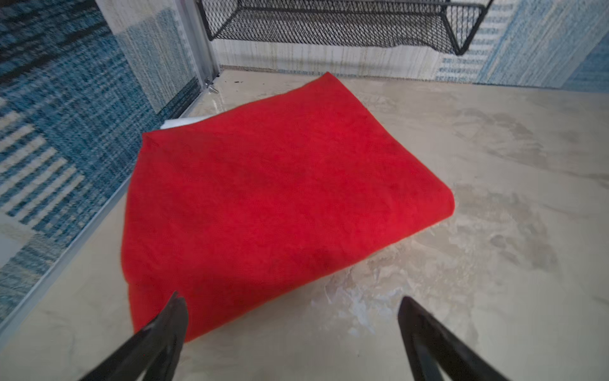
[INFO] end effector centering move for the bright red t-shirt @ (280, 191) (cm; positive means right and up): [-0.8, 0.6]
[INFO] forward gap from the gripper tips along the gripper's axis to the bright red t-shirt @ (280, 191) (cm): 9.0
